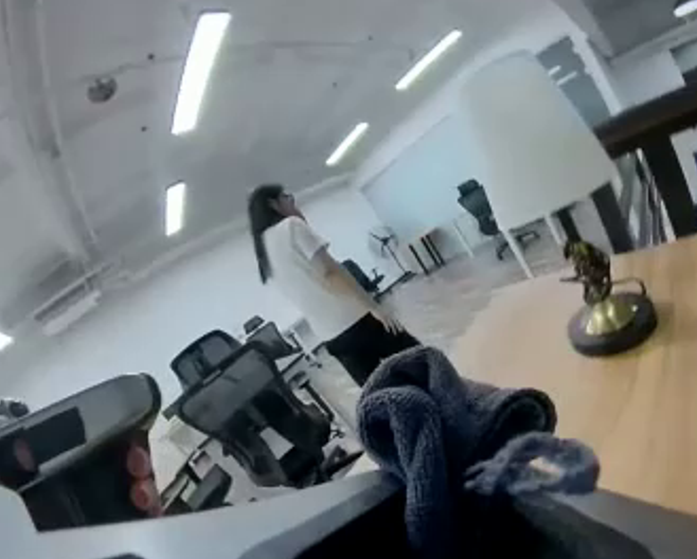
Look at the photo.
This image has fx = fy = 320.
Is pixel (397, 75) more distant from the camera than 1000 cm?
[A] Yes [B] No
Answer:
B
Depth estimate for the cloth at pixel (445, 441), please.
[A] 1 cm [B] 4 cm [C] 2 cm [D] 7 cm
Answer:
D
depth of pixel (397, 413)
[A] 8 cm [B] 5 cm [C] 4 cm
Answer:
A
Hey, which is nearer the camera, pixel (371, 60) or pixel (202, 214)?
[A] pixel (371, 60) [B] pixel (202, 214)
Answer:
A
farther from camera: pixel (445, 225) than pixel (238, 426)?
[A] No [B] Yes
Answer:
B
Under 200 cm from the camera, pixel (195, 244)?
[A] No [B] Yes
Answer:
A
